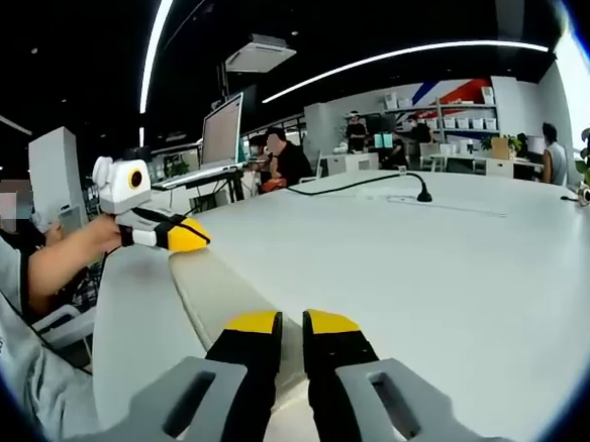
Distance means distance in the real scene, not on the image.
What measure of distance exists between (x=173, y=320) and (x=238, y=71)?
3856 mm

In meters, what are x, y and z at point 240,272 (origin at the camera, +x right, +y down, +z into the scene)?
(-0.065, 0.063, 0.247)

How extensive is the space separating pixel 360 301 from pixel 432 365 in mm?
89

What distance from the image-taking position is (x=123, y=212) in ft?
0.713

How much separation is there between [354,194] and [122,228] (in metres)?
0.538

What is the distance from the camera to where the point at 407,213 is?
36.4 cm

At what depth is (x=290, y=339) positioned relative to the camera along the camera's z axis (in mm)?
116

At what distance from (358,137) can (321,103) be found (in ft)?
5.809

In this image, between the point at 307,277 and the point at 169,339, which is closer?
the point at 169,339

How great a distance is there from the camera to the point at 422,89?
3.599 metres

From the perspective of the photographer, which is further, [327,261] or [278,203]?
[278,203]

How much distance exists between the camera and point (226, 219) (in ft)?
1.643

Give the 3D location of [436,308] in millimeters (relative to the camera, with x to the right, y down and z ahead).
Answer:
(116, 72, 135)

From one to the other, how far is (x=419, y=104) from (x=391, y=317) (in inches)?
211.19

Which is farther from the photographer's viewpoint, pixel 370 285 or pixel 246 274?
pixel 246 274

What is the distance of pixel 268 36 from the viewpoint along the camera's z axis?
221.6cm

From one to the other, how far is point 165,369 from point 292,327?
104 millimetres

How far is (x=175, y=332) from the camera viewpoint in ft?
0.483

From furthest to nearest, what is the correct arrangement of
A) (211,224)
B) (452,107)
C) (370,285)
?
(452,107) → (211,224) → (370,285)

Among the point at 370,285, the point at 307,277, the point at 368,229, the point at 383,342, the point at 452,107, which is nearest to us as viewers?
the point at 383,342

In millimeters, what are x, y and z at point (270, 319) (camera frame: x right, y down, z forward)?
(-12, 47, 93)

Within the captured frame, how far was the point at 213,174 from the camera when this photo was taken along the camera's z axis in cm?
59.5

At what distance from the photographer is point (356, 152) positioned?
3.972 m
